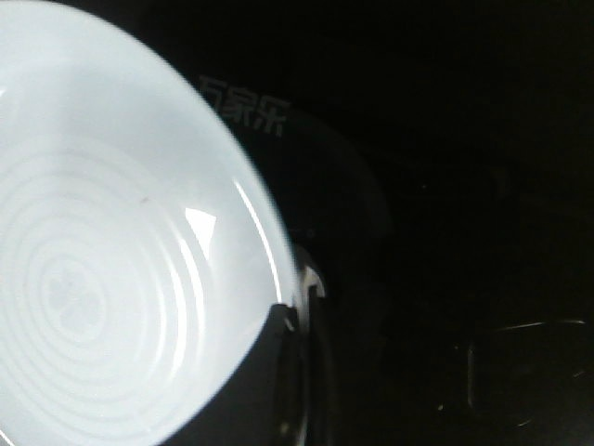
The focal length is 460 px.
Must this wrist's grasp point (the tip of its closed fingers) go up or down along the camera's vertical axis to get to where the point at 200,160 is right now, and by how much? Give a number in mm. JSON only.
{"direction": "up", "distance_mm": 47}

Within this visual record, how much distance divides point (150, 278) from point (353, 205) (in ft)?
0.255

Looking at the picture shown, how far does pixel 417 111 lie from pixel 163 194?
96 mm

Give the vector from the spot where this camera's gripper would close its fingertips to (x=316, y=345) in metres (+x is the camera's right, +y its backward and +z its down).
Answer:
(0.002, 0.025, -0.005)

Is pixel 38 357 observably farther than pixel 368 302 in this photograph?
No

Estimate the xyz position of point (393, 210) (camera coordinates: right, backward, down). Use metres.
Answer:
(0.038, -0.174, -0.001)

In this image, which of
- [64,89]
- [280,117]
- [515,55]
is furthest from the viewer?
[280,117]

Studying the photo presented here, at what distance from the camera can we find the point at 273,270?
129 millimetres

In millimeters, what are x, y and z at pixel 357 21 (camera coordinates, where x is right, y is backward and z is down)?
(24, -174, -72)

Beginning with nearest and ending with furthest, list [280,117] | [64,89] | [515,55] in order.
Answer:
[64,89] < [515,55] < [280,117]

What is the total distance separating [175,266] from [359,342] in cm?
8.0

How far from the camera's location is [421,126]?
0.169 metres

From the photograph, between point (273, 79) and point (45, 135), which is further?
point (273, 79)

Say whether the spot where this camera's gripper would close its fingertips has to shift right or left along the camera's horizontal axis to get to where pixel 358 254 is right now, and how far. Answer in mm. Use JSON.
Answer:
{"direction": "right", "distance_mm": 22}

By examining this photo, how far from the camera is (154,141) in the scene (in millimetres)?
130

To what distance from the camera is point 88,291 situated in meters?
0.138

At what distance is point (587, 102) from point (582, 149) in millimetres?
15

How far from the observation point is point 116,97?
129 millimetres

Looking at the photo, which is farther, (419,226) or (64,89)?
(419,226)

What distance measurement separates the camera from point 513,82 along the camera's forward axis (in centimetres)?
15.9

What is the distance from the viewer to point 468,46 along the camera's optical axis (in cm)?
16.2

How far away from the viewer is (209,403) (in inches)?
2.86

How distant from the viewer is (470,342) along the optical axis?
6.61 inches

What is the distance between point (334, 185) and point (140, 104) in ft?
0.251

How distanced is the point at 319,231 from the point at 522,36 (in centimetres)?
9.7

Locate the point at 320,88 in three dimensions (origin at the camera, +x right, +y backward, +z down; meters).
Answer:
(0.010, -0.180, -0.049)

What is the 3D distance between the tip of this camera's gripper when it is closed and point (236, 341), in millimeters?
27
